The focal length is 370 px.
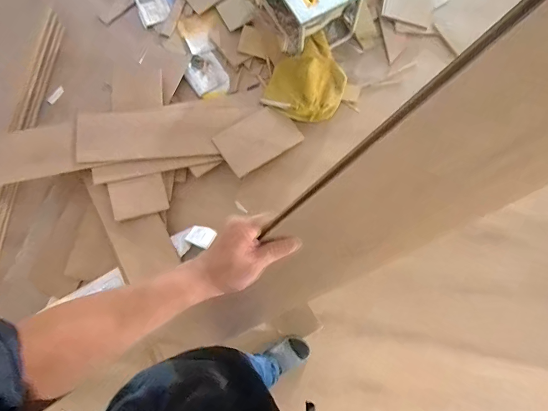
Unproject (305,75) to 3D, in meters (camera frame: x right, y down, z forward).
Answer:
(0.136, -0.553, 1.559)

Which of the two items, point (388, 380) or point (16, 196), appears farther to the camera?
point (16, 196)

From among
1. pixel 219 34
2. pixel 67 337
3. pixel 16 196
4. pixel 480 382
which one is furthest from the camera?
pixel 219 34

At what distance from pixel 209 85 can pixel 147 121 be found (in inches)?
13.69

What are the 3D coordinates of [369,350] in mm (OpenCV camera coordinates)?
(370, 561, 1413)

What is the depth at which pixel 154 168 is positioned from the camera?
1496 mm

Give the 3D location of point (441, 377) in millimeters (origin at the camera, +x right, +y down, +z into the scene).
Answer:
(623, 638, 1356)

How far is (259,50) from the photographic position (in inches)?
67.85

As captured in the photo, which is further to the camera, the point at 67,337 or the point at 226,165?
the point at 226,165

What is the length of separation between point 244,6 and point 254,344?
153.6 centimetres

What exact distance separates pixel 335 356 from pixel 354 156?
125.8cm

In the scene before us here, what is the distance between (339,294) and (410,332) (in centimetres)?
30.3

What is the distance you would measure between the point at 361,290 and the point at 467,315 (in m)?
0.397

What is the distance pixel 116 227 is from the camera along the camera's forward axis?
4.791ft

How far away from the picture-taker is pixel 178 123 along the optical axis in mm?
1533

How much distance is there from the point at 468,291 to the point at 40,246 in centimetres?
179.6

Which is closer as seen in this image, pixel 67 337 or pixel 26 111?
pixel 67 337

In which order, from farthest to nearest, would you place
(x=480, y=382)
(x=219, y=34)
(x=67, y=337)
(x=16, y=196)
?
1. (x=219, y=34)
2. (x=16, y=196)
3. (x=480, y=382)
4. (x=67, y=337)

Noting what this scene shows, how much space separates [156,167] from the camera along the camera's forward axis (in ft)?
4.917

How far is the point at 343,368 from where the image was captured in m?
1.401

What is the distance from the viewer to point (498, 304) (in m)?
1.352

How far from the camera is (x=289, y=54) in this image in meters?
1.704

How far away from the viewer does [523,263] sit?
52.63 inches
